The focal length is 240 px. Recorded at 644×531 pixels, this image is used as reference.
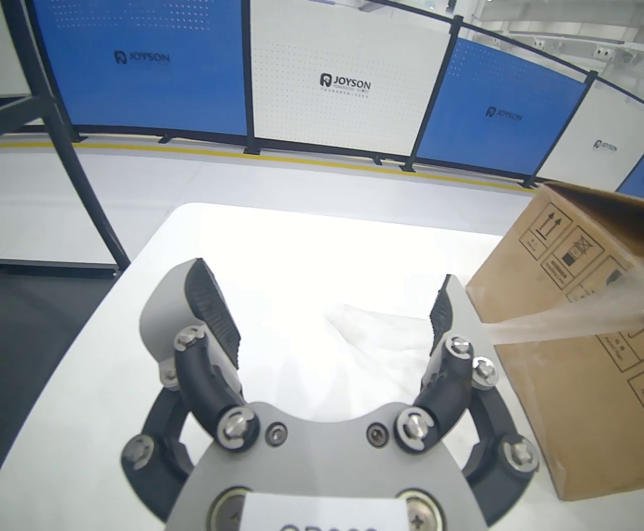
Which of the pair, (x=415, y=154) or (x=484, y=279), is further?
(x=415, y=154)

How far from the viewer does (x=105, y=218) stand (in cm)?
43.9

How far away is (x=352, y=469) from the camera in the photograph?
0.05 meters

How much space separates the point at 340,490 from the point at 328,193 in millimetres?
1868

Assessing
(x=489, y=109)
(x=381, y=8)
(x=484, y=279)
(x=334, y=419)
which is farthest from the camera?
(x=489, y=109)

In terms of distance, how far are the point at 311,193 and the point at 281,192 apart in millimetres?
218

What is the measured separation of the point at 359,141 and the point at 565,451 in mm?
2419

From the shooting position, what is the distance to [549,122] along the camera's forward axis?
2.24 m

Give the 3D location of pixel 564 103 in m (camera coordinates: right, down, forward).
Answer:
(2.344, -1.610, 2.112)

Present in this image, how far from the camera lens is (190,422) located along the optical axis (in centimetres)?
18.4

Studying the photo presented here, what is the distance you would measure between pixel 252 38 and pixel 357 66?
0.79 metres

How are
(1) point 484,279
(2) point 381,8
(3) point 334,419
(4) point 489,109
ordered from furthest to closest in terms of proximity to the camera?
1. (4) point 489,109
2. (2) point 381,8
3. (1) point 484,279
4. (3) point 334,419

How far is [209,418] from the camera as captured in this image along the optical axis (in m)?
0.06

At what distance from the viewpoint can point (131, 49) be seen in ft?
4.91

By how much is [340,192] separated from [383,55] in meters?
1.10

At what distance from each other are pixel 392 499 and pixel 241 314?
0.795 feet

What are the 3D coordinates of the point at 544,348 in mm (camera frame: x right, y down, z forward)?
(198, 76, 207)

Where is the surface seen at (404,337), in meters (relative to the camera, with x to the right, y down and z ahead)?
(0.088, 0.081, 0.269)

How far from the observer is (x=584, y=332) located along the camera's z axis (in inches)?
6.86

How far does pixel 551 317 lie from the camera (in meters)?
0.20

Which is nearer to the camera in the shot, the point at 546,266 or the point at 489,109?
the point at 546,266

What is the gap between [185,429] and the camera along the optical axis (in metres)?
0.18

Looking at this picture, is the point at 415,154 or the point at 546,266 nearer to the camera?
the point at 546,266
